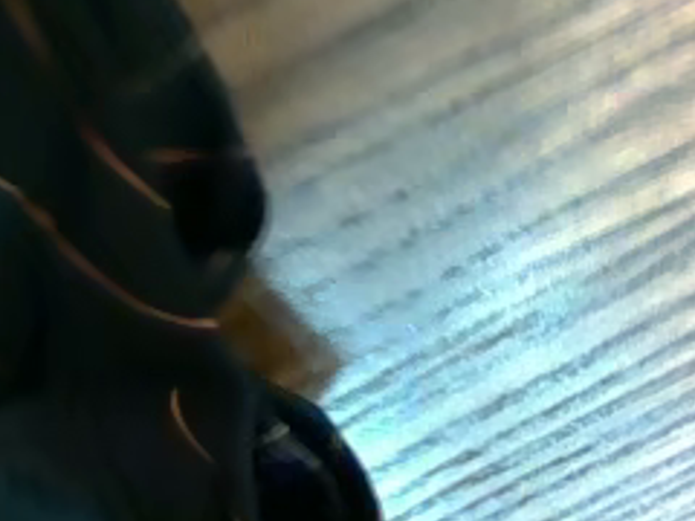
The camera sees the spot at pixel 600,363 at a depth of 128 millimeters.
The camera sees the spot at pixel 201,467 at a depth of 117 millimeters.
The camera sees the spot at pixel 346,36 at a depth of 103 millimeters.
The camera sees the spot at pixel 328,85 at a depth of 105 millimeters.
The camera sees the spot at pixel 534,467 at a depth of 135 millimeters.
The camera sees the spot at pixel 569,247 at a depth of 120 millimeters.
